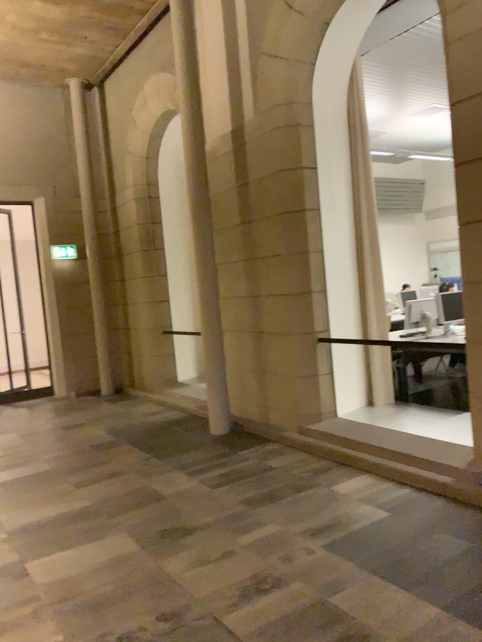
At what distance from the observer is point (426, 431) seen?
435 centimetres

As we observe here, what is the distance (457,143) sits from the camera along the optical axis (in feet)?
11.5

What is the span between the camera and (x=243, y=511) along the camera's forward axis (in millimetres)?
3477

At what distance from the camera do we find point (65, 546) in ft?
10.5

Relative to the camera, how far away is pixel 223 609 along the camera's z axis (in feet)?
7.98

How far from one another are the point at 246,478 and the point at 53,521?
1396mm

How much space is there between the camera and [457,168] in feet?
11.5

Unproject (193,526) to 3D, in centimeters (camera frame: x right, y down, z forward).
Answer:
(-29, 132, 331)

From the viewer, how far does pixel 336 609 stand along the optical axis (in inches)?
93.0

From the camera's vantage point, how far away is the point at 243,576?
106 inches

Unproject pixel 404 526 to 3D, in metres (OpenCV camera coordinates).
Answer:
(0.94, 1.22, 3.08)

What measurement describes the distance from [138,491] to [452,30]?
382 centimetres

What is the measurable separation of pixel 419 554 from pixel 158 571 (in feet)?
4.46

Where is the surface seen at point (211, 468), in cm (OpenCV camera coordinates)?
(-24, 126, 436)

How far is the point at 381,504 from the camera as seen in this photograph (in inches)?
134
